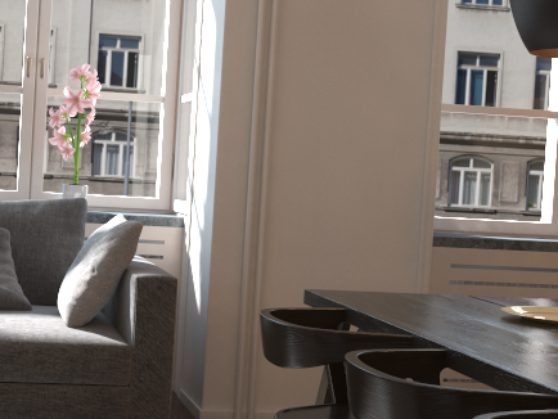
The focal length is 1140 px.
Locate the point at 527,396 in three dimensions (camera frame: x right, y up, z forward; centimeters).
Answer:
(44, -34, 211)

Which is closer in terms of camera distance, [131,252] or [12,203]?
[131,252]

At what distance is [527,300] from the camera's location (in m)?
3.76

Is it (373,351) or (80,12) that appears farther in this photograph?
(80,12)

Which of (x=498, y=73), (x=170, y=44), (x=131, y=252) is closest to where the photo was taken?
(x=131, y=252)

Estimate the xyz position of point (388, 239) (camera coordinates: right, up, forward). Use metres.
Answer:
(0.45, -0.13, 4.84)

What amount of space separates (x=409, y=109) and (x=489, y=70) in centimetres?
4835

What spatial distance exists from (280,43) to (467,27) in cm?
4877

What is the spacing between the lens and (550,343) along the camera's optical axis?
108 inches

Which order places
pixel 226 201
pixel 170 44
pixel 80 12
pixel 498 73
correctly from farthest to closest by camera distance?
pixel 80 12, pixel 498 73, pixel 170 44, pixel 226 201

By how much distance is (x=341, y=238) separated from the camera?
4.79 metres

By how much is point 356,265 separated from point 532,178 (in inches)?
1896

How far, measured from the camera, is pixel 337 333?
9.05 feet

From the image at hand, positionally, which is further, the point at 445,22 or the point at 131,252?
the point at 445,22

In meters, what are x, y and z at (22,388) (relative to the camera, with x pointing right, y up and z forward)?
(-0.89, -0.63, 3.90)

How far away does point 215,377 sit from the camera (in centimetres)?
467

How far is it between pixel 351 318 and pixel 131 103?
182 ft

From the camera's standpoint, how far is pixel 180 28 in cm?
553

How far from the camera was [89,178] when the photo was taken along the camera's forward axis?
57697 mm

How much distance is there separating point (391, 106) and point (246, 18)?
71 cm

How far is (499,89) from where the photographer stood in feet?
170

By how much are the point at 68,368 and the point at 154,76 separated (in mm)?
54644

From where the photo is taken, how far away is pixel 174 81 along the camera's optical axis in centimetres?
552
